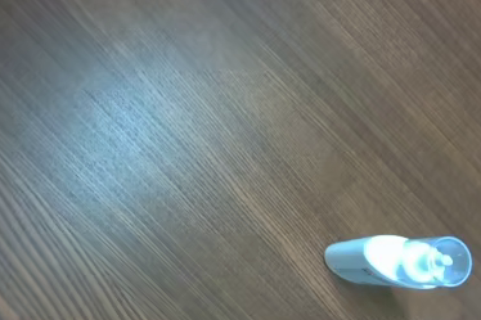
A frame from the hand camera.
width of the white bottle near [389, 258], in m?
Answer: About 0.033 meters
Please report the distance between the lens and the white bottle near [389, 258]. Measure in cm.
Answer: About 28.2 centimeters
